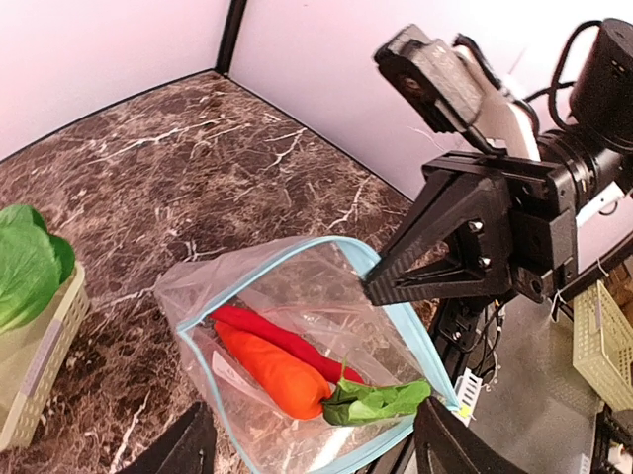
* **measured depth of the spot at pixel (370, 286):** 163 mm
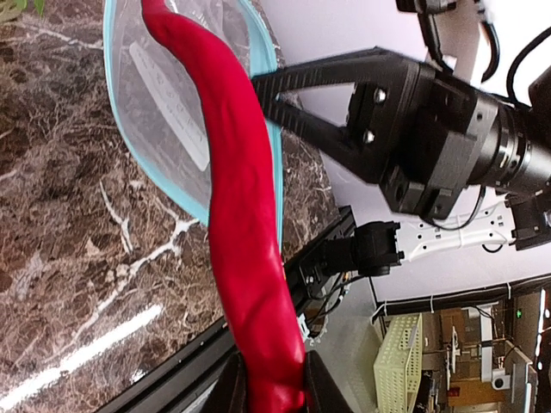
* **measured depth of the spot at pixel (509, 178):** 132 mm
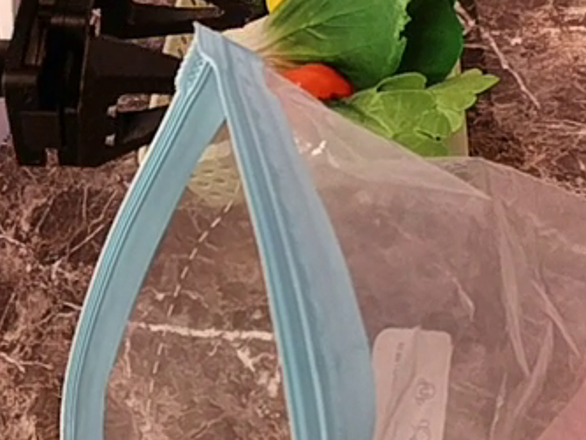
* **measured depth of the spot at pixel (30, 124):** 218 mm
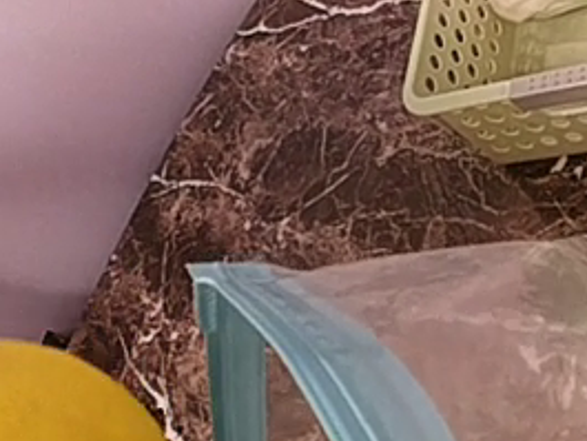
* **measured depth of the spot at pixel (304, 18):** 655 mm
